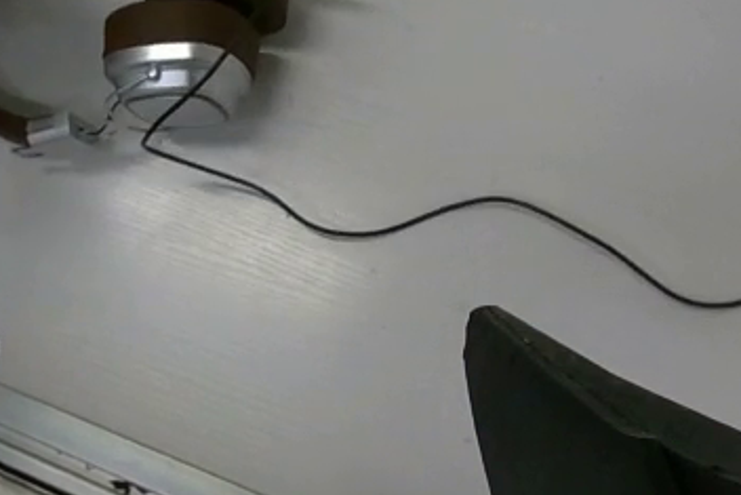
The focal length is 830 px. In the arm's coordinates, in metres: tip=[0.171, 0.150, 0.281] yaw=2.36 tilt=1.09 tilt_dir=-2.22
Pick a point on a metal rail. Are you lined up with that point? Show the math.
Metal rail: at (198, 485)
Spot straight below the gripper: (381, 365)
Error right in the picture: about -0.094 m
Error up in the picture: about -0.060 m
Picture right, in the arm's axes = (cos(yaw), sin(yaw)) = (cos(2.36), sin(2.36)) = (-0.710, 0.704)
Picture up, in the arm's axes = (-sin(yaw), cos(yaw)) = (-0.704, -0.710)
Move = error right * picture right + error up * picture up = -0.094 * (-0.710, 0.704) + (-0.060) * (-0.704, -0.710) = (0.109, -0.024) m
New position = tip + move = (0.171, 0.150) + (0.109, -0.024) = (0.280, 0.126) m
Distance to move = sqrt(0.109^2 + (-0.024)^2) = 0.112 m
Lined up (within 0.02 m)? 0.112 >= 0.02, so no
